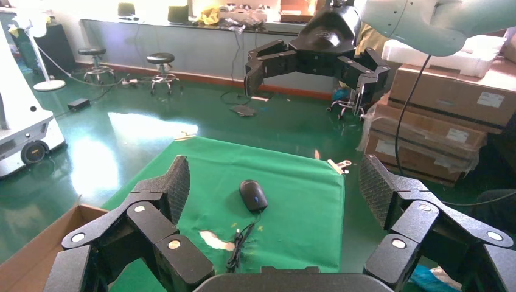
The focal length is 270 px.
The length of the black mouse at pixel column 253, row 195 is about 9.2 centimetres.
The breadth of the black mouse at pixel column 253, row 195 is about 5.7 centimetres.
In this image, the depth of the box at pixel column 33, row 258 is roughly 51.2 centimetres.
